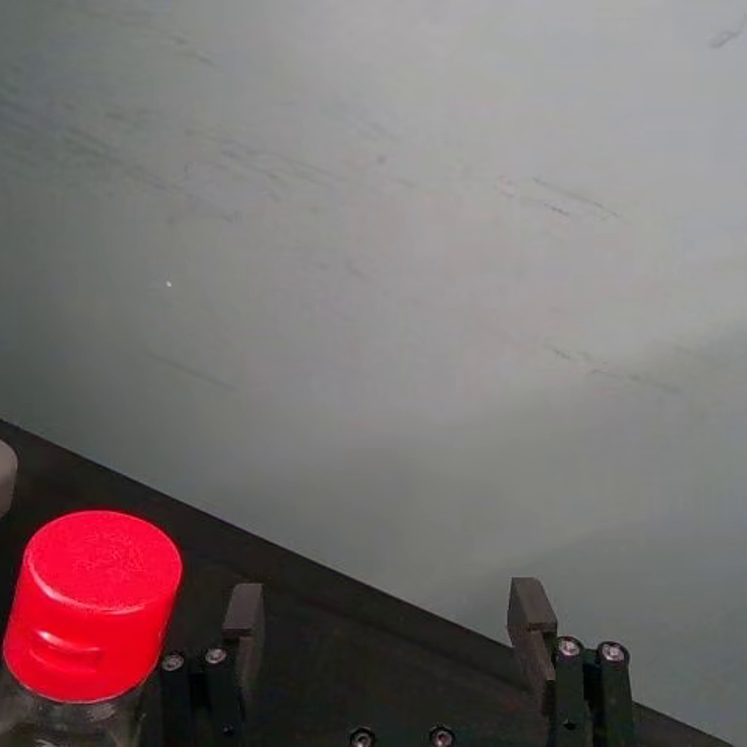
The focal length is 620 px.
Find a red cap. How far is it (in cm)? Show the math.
Pixel: (101, 571)
Opposite edges: (17, 589), (165, 626)
Span in the image = √((165 − 17)² + (626 − 589)²) = 153 px
Real span ≈ 2.7 cm
Depth = focal length × real span ÷ span in the image = 620 × 2.7 ÷ 153 = 10.9 cm
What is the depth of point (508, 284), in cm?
62.0
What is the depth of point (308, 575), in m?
0.40
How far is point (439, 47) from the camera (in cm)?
56.8
